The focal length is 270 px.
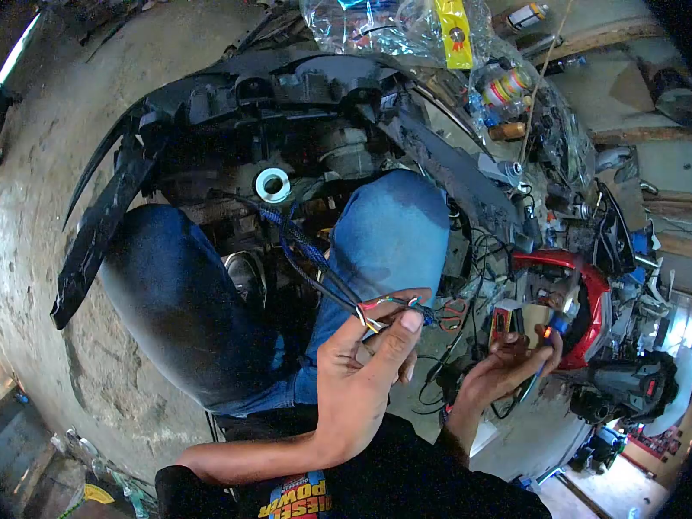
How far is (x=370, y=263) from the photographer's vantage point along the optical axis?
0.245 meters

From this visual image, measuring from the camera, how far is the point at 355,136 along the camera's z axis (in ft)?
0.659

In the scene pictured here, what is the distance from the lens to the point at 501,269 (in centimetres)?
76.3

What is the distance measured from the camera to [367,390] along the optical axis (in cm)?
17.3

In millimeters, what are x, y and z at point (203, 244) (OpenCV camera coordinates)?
(-150, -16, 251)

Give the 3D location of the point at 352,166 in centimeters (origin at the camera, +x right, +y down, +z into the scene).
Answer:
(0.7, -8.2, 22.6)

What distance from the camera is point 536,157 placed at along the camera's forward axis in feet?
2.554

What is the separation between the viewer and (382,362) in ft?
0.583

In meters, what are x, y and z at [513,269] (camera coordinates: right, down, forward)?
(0.572, 0.032, 0.774)

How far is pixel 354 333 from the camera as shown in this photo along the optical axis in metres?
0.205

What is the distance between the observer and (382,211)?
0.745 feet

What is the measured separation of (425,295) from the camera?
197mm
